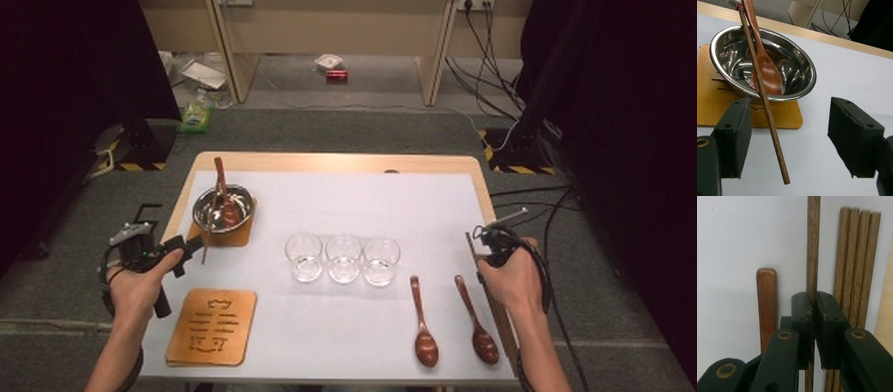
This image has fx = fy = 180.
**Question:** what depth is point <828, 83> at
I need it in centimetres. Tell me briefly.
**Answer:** The range from the camera to point <828, 83> is 32.8 centimeters.

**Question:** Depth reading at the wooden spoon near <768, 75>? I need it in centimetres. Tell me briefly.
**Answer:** Measured from the camera, the wooden spoon near <768, 75> is 23.7 centimeters away.

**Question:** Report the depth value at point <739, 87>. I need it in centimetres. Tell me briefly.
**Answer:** Relative to the camera, point <739, 87> sits at a depth of 17.0 centimeters.

